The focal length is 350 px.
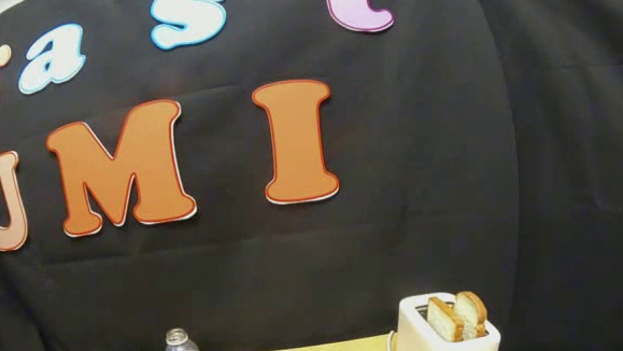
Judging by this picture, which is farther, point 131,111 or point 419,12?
point 419,12

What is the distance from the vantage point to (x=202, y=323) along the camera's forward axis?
0.739 metres

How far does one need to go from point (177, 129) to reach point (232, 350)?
2.072 ft

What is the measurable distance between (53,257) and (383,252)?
856 millimetres

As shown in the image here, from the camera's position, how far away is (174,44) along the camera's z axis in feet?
2.385

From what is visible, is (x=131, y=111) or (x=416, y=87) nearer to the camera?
(x=131, y=111)

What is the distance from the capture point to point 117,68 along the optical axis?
70.9 centimetres

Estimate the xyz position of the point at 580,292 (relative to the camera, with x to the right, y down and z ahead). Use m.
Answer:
(0.643, 0.255, 0.581)

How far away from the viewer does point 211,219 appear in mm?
742

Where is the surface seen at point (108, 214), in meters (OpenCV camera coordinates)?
(-0.477, 0.080, 0.705)

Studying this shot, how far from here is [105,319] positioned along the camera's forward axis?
2.314ft

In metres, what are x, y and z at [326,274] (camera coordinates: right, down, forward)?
(0.037, 0.261, 0.777)

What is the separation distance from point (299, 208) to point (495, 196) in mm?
516

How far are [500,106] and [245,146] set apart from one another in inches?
26.48

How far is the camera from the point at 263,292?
758 mm

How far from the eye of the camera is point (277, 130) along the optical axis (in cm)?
75.9

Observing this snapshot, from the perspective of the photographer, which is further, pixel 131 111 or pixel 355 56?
pixel 355 56

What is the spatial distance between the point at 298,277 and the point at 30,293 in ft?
2.570

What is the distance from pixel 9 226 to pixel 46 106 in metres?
0.391

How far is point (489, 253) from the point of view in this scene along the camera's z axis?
81.8 centimetres

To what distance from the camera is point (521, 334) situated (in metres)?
0.729
